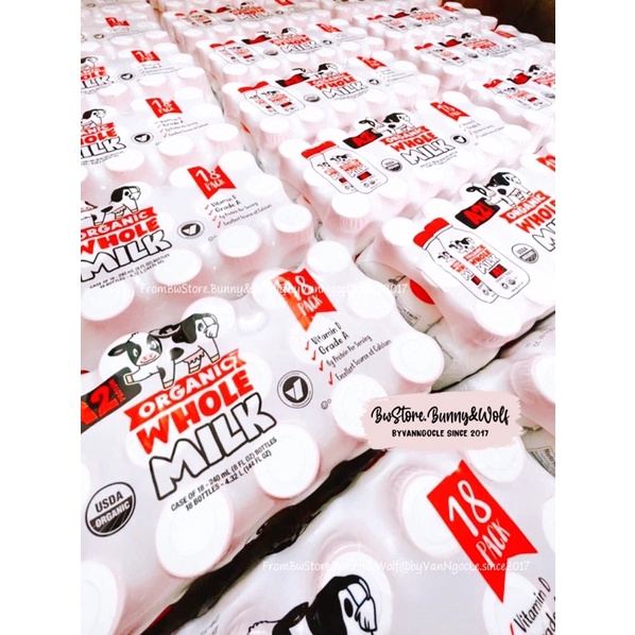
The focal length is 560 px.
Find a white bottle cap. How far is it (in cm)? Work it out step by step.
Pixel: (194, 535)
Opposite edges: (164, 568), (227, 498)
Span in the image = sqrt((227 - 164)**2 + (568 - 498)**2) = 94 px
Actual span ~ 3.9 cm
Depth = focal length * actual span / span in the image = 560 * 3.9 / 94 = 23.2 cm
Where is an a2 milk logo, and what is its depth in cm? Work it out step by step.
Pixel: (189, 400)
Opposite edges: (172, 326), (204, 470)
Span in the image = sqrt((204 - 172)**2 + (470 - 326)**2) = 148 px
Actual span ~ 6.9 cm
Depth = focal length * actual span / span in the image = 560 * 6.9 / 148 = 26.1 cm
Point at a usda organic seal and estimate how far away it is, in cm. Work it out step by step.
Pixel: (110, 509)
Opposite edges: (91, 532), (129, 485)
Span in the image = sqrt((129 - 91)**2 + (532 - 485)**2) = 60 px
Actual span ~ 2.5 cm
Depth = focal length * actual span / span in the image = 560 * 2.5 / 60 = 23.3 cm
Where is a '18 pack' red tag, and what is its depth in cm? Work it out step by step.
Pixel: (479, 526)
Opposite edges: (448, 476), (503, 596)
Span in the image = sqrt((503 - 448)**2 + (596 - 476)**2) = 132 px
Actual span ~ 5.9 cm
Depth = focal length * actual span / span in the image = 560 * 5.9 / 132 = 25.0 cm
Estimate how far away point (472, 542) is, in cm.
24.7
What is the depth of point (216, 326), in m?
0.29
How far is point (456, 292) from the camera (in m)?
0.31
